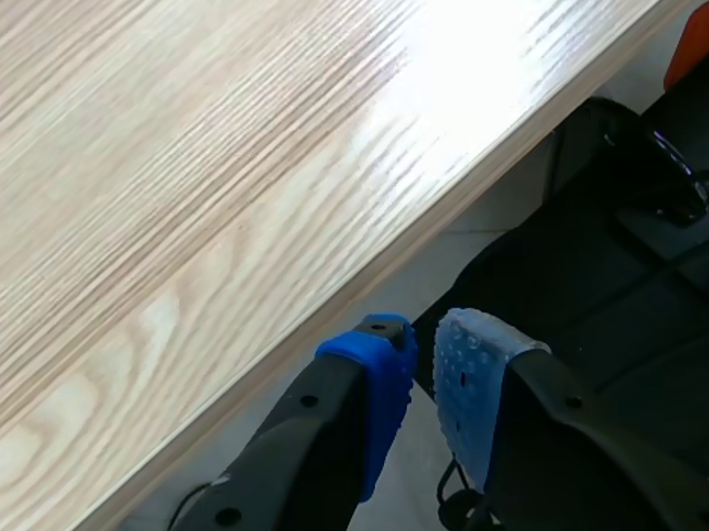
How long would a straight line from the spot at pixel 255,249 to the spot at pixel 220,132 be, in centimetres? 4.1 centimetres.
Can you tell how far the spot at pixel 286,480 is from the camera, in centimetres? 7.1 centimetres.
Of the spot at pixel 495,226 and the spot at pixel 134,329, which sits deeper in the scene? The spot at pixel 495,226.
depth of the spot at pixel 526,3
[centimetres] 17.0 centimetres.
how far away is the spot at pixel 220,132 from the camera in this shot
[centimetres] 18.3 centimetres.
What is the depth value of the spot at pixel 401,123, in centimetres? 16.8 centimetres.
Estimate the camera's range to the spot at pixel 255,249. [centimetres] 16.6 centimetres.
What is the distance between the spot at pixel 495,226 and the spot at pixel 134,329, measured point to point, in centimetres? 77.0 centimetres.
